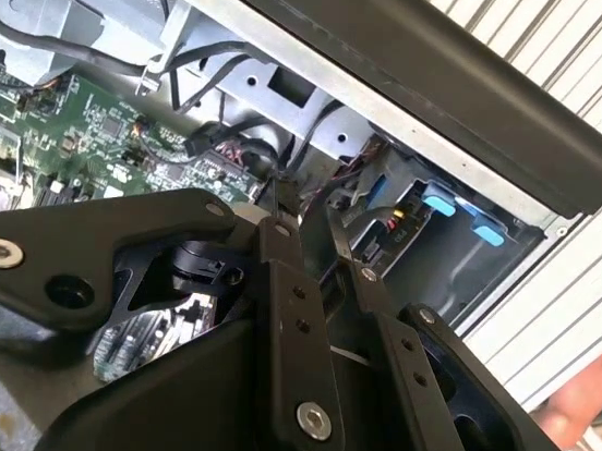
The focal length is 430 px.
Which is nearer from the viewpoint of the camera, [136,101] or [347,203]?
[347,203]

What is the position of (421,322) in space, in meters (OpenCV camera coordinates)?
(0.031, 0.025, 0.112)

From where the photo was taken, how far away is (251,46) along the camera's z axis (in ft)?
0.71

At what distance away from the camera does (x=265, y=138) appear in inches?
13.35

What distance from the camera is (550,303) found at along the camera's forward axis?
434 mm

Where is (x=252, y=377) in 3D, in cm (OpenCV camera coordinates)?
(-0.8, 2.7, 7.4)

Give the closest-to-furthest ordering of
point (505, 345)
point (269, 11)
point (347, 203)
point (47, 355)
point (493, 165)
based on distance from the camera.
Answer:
point (47, 355)
point (269, 11)
point (493, 165)
point (347, 203)
point (505, 345)

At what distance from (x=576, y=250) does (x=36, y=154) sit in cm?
47.8

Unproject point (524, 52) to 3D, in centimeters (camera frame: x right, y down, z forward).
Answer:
(16.9, -13.1, 33.2)

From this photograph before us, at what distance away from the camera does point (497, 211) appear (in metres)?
0.21

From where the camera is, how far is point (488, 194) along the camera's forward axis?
0.642 ft

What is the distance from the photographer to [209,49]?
0.714ft

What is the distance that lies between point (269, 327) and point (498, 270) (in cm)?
18.6

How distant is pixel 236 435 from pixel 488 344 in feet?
1.48

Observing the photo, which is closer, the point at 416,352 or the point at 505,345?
the point at 416,352

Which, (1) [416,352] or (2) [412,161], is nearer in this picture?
(1) [416,352]

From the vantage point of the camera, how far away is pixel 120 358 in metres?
0.42

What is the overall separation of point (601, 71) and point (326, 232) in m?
0.32

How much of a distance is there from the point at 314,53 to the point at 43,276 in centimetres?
13.6

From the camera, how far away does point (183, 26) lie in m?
0.18

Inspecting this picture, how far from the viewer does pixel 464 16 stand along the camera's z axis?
1.050ft

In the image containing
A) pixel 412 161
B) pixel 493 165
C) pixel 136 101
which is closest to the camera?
pixel 493 165

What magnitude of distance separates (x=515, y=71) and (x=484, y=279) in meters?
0.11
